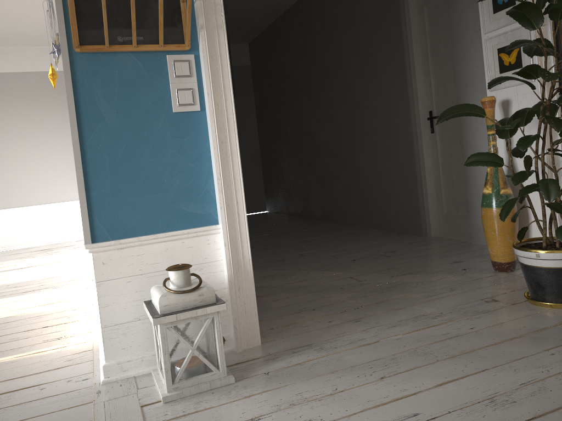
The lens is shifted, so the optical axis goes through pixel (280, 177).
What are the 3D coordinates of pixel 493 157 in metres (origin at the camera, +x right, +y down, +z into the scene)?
(1.10, -0.10, 2.51)

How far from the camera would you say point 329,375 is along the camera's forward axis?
74.7 inches

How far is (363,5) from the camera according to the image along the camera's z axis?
510 centimetres

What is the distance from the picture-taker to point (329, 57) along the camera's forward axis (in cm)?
590

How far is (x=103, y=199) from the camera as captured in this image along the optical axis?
2078 millimetres

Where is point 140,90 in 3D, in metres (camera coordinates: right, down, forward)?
(-0.62, -0.38, 2.14)

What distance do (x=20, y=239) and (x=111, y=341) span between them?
610 centimetres

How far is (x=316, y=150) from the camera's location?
257 inches

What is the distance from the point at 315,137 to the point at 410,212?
2.12m

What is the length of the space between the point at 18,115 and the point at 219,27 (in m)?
6.24

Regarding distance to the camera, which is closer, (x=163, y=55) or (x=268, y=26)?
(x=163, y=55)

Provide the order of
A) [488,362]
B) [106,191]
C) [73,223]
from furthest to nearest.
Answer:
[73,223] > [106,191] > [488,362]

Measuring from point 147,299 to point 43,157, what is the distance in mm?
6146

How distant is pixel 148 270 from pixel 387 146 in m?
3.37

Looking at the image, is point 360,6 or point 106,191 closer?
point 106,191

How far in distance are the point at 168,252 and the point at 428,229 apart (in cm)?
307

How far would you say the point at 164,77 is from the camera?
7.14ft

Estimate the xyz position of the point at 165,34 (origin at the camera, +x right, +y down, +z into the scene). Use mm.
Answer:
(-517, -641, 2171)

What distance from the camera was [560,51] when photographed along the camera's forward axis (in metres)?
2.97

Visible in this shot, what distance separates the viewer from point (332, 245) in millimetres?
4639

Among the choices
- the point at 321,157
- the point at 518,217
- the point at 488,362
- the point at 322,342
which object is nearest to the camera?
the point at 488,362

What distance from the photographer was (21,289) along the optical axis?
4179mm

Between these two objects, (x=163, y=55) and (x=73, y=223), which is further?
(x=73, y=223)
